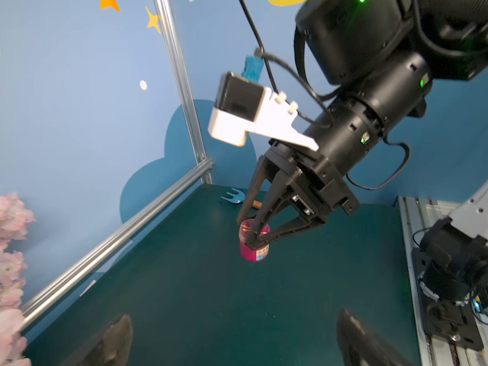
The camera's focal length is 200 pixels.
how much distance between gripper fingers and the paint jar
Options: 24 centimetres | 49 centimetres | 12 centimetres
12 centimetres
